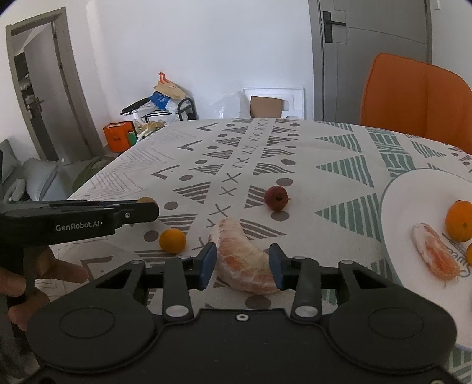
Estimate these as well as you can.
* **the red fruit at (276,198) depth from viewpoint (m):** 0.22
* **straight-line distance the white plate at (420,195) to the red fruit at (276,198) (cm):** 16
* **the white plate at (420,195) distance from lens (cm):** 17
